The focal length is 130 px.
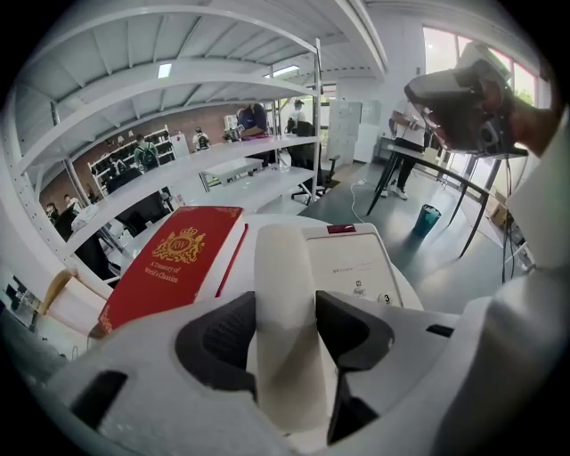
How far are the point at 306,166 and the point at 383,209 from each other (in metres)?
1.132

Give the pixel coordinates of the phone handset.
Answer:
(286, 262)

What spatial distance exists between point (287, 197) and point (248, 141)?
1.189 metres

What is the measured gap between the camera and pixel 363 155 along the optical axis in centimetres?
321.1

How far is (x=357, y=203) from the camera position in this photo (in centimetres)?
156.5

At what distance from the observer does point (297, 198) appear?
2163 millimetres

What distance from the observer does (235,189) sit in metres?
1.172

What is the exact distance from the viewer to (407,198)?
1595 mm

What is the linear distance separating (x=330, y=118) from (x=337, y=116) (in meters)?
0.230

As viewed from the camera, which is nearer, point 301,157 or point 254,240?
point 254,240

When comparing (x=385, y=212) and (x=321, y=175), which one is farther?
(x=321, y=175)

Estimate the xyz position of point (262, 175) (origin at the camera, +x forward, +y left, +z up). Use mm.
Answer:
(1397, 243, 567)

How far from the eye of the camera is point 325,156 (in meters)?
4.056

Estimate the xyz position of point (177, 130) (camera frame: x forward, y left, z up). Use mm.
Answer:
(3394, 3800, 3439)

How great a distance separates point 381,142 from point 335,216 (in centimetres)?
322.7

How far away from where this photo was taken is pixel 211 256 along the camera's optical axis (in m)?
0.165

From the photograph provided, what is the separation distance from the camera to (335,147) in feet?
11.875

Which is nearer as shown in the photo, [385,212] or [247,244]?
[247,244]
